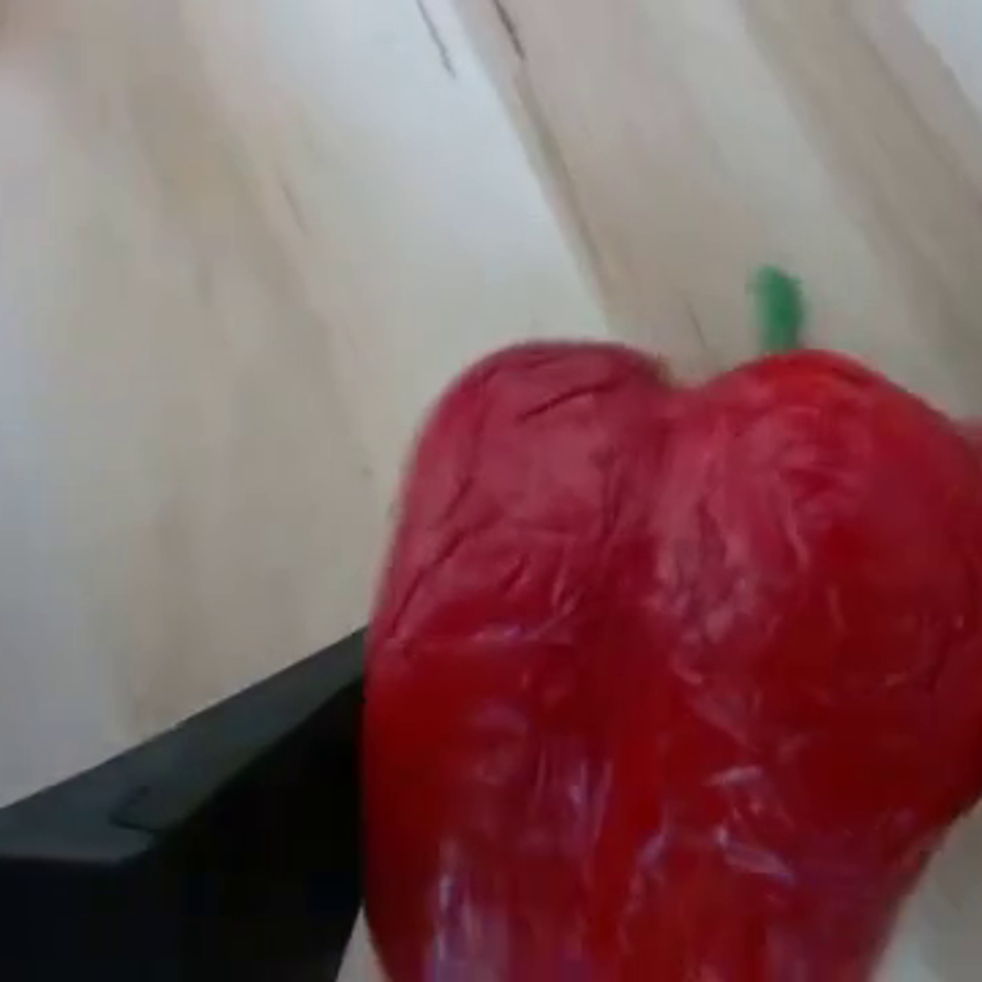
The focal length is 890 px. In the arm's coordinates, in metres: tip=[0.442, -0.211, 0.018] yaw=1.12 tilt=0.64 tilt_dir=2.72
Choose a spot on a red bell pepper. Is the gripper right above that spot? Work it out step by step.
Red bell pepper: at (694, 656)
Spot straight below the gripper: (702, 654)
Offset right in the image ≈ -0.003 m
Offset up in the image ≈ -0.005 m
Image right, in the arm's axes = (cos(yaw), sin(yaw)) = (cos(1.12), sin(1.12)) = (0.436, 0.900)
Image up, in the arm's axes = (-sin(yaw), cos(yaw)) = (-0.900, 0.436)
Move = offset right × image right + offset up × image up = -0.003 × (0.436, 0.900) + (-0.005) × (-0.900, 0.436) = (0.003, -0.005) m
Goal = tip + move = (0.442, -0.211) + (0.003, -0.005) = (0.445, -0.216) m
Distance to move = √(0.003² + (-0.005)²) = 0.006 m
Lined up (within 0.02 m)? 0.006 < 0.02, so yes
